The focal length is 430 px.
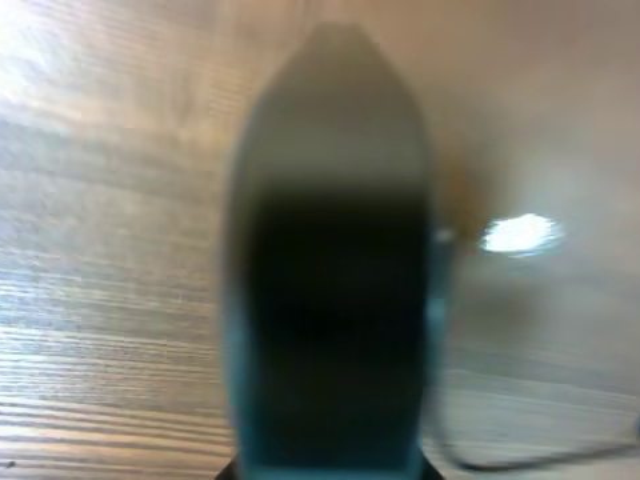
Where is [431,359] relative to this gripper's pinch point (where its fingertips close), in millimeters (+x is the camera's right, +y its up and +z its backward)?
(60, -34, -148)

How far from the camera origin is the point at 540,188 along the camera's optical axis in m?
0.225

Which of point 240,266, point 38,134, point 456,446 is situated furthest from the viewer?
point 456,446

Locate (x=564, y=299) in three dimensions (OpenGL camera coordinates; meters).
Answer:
(0.147, -0.036, -0.253)

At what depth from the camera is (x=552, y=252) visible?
0.240 meters

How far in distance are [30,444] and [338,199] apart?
18.2cm

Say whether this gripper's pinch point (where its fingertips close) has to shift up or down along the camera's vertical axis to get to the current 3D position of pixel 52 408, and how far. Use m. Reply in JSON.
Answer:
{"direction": "down", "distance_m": 0.043}

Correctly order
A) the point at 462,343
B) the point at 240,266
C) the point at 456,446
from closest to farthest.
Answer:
1. the point at 240,266
2. the point at 462,343
3. the point at 456,446

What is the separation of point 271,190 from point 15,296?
0.114 m

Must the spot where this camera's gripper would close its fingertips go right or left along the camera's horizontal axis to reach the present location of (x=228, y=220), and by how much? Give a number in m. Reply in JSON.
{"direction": "left", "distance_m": 0.043}

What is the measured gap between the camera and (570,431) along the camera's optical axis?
0.291 meters

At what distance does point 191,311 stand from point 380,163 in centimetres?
11.0

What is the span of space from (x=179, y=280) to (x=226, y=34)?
105mm

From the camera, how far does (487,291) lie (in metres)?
0.237

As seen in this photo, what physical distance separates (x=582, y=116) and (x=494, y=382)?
0.524ft

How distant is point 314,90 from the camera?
18.4 centimetres

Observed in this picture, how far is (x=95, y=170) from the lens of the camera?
0.174m

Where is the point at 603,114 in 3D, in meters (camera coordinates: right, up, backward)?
(0.150, 0.067, -0.221)

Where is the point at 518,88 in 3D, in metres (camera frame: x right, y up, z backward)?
(0.096, 0.073, -0.205)

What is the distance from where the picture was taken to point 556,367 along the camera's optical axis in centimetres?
26.9

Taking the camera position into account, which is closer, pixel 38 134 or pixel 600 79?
pixel 38 134

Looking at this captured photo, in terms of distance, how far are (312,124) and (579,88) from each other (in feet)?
0.458

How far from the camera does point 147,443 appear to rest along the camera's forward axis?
218mm

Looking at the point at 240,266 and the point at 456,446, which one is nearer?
the point at 240,266

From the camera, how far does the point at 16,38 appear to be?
0.156 m

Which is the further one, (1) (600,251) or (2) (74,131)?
(1) (600,251)

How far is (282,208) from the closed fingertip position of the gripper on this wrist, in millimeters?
103
